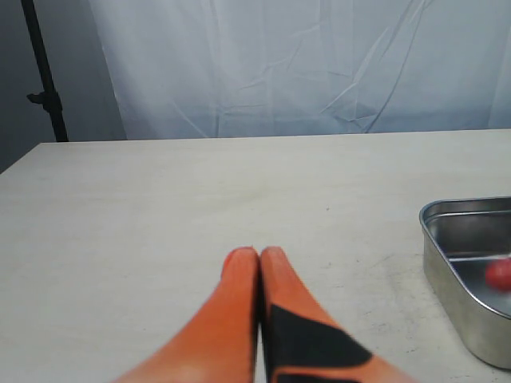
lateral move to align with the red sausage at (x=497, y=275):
right: 224 mm
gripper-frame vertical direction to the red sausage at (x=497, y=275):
down
